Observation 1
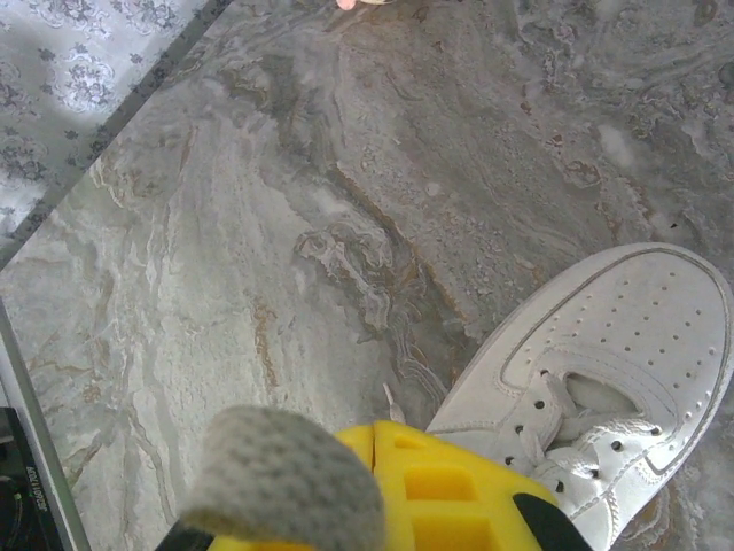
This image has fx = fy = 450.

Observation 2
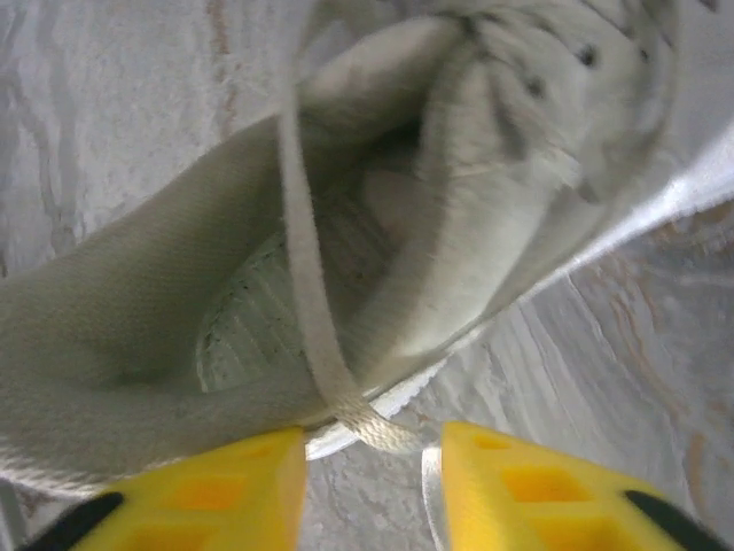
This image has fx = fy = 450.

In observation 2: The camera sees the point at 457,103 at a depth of 74 millimetres.
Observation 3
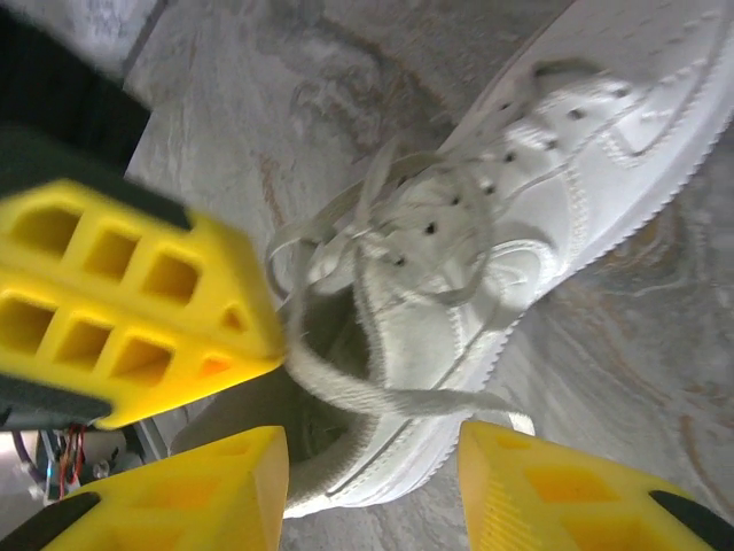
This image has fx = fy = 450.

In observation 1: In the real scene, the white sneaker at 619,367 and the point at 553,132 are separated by 174 millimetres, point to point.
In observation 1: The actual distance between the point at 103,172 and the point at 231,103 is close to 172 millimetres.
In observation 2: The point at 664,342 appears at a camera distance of 149 millimetres.
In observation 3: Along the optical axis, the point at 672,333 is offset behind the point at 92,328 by 84 millimetres.
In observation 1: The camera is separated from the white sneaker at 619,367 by 174 millimetres.
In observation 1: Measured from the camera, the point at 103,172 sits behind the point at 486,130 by 176 millimetres.
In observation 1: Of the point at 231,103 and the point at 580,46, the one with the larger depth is the point at 231,103.
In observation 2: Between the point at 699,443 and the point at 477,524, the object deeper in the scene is the point at 699,443.
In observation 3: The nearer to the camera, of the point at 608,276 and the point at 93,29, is the point at 608,276.
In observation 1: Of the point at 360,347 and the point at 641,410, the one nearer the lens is the point at 641,410.
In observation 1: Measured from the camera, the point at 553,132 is 288 millimetres away.
